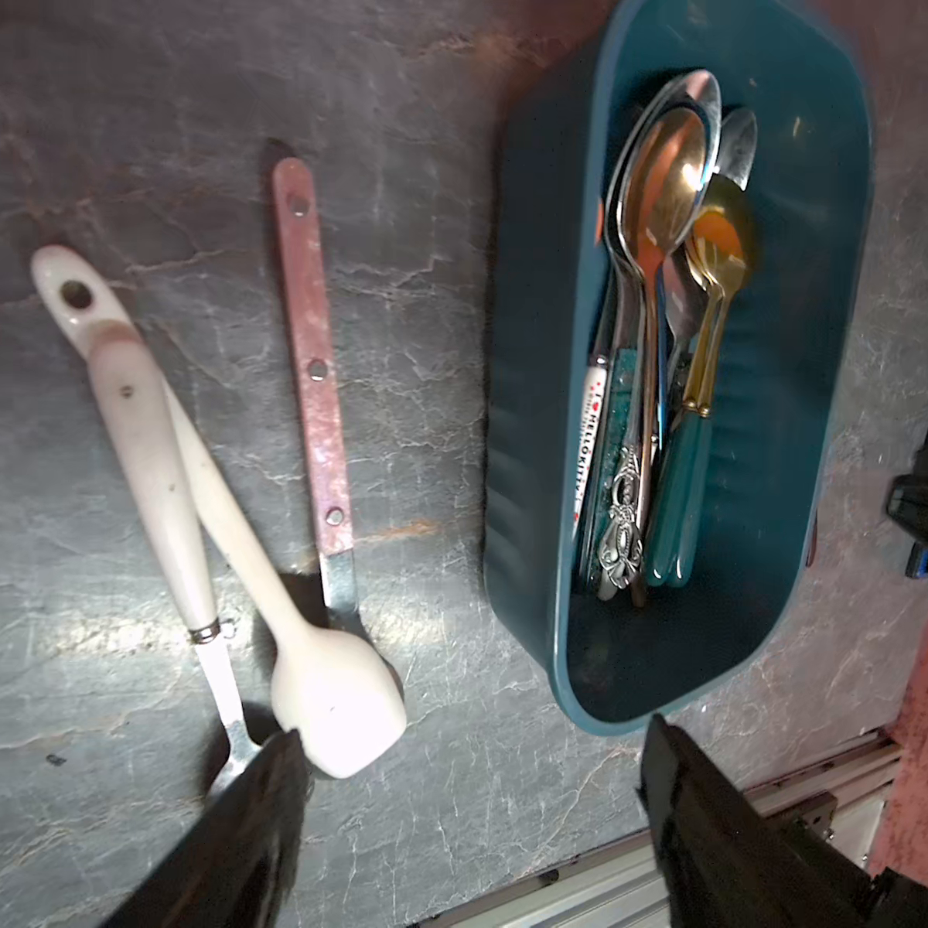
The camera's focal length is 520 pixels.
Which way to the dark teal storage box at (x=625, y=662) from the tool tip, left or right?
right

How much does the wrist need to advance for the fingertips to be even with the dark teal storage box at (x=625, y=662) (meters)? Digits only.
0.108

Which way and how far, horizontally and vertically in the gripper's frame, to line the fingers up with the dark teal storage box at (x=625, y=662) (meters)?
right by 0.066; down by 0.093

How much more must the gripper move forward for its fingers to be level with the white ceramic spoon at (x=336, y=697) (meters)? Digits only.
0.059

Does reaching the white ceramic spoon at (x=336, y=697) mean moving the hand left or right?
left

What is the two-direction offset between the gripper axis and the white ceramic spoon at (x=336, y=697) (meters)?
left by 0.047; down by 0.056

